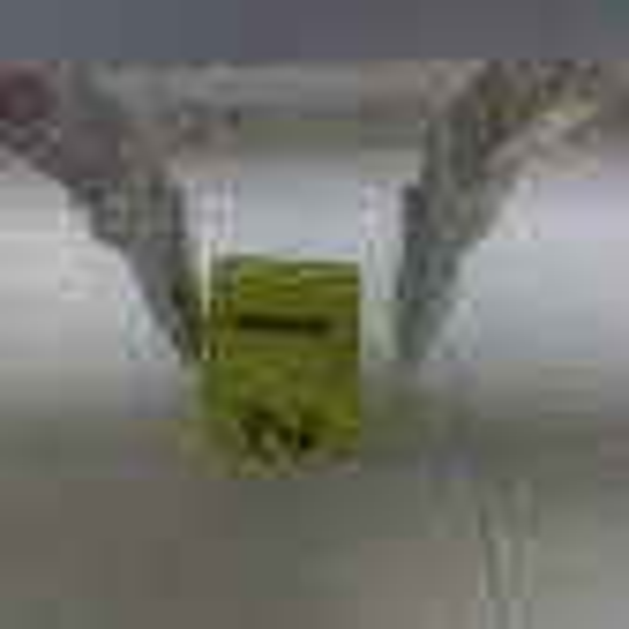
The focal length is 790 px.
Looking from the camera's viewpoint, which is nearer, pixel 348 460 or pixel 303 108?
pixel 348 460

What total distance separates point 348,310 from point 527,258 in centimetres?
7.7

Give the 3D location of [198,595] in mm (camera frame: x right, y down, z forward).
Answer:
(-27, 61, 173)

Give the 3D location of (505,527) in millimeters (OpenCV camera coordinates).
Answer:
(43, 49, 184)

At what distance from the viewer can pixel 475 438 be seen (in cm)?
19.5

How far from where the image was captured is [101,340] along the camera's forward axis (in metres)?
0.204

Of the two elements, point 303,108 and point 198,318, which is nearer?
point 198,318

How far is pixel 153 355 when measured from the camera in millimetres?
202

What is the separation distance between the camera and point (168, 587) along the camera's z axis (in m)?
0.173

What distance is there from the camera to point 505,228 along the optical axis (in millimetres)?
231

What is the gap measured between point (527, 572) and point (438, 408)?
0.143 feet

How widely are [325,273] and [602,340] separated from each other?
0.277 ft

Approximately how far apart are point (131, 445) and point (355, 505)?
0.055m

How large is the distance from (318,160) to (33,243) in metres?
0.086

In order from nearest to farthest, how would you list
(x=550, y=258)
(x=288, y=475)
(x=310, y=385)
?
(x=310, y=385) < (x=288, y=475) < (x=550, y=258)

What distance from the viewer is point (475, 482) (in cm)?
18.9

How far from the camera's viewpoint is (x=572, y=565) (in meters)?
0.181

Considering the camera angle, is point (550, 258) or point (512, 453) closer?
point (512, 453)

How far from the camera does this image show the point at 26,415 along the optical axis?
7.56 inches

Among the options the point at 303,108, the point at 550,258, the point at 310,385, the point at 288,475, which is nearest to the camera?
the point at 310,385

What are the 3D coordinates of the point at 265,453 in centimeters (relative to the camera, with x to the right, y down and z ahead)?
(-1.3, 3.3, 18.8)

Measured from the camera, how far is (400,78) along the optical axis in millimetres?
242

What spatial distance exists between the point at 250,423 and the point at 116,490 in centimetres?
3.8
